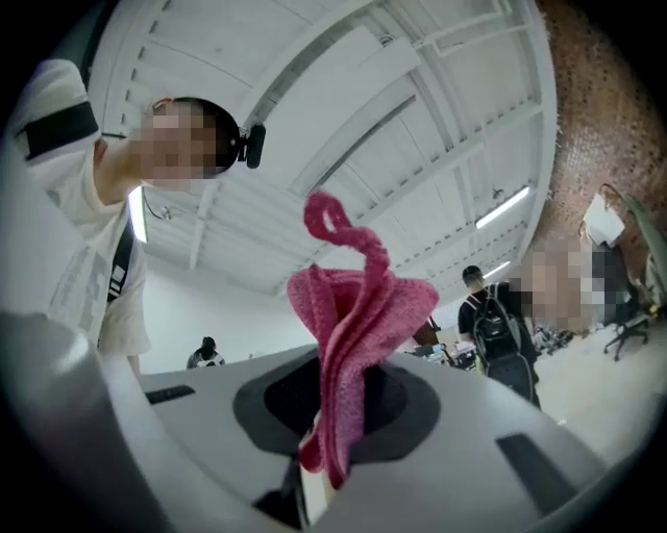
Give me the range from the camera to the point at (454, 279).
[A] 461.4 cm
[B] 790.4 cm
[A] 461.4 cm
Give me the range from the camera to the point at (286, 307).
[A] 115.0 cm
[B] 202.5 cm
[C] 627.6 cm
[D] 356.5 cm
[D] 356.5 cm
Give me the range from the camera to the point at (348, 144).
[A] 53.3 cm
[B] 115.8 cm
[B] 115.8 cm
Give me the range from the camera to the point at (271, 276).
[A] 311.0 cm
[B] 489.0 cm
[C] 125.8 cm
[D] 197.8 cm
[A] 311.0 cm
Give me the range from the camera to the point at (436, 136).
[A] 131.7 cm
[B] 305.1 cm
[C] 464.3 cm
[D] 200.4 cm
[A] 131.7 cm
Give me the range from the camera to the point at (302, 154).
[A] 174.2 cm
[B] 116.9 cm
[B] 116.9 cm
